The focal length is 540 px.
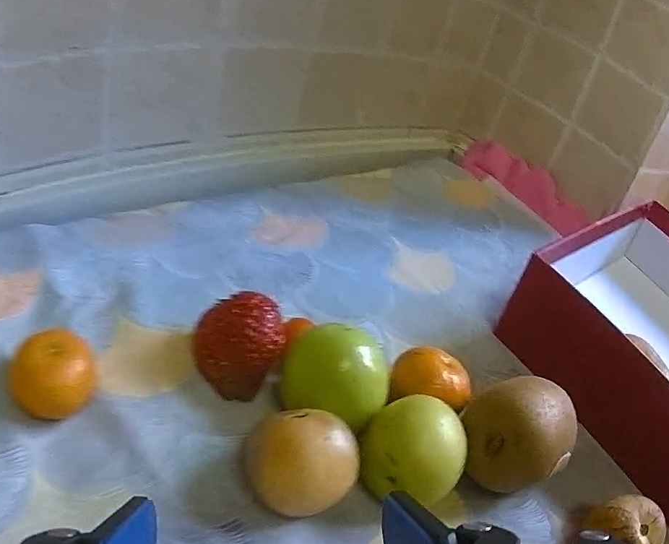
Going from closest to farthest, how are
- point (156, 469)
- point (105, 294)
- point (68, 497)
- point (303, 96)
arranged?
point (68, 497), point (156, 469), point (105, 294), point (303, 96)

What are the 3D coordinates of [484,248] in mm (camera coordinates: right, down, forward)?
(115, -20, 406)

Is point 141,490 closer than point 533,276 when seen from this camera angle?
Yes

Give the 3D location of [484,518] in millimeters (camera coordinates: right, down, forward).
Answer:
(72, 109, 223)

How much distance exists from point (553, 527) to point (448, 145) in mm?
411

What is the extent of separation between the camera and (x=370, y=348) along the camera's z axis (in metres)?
0.23

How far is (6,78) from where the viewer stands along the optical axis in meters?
0.25

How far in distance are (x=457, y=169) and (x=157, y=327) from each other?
0.35 metres

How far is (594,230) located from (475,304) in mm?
105

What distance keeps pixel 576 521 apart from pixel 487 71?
0.43 m

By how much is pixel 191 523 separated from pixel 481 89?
1.618ft

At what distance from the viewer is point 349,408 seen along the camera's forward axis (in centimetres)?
21.8

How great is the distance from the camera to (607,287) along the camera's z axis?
409 millimetres

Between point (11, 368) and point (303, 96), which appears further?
point (303, 96)

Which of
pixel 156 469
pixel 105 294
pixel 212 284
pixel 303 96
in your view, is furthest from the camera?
pixel 303 96

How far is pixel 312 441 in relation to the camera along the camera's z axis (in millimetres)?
189

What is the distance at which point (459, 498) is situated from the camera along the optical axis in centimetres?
22.8

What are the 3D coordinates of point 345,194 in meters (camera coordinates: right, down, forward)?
(0.009, -0.061, 0.421)

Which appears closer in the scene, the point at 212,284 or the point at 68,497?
the point at 68,497

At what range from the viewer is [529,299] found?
0.31 metres

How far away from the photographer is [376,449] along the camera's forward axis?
20.7 centimetres

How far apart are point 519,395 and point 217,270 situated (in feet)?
0.58

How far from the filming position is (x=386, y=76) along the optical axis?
45.2cm
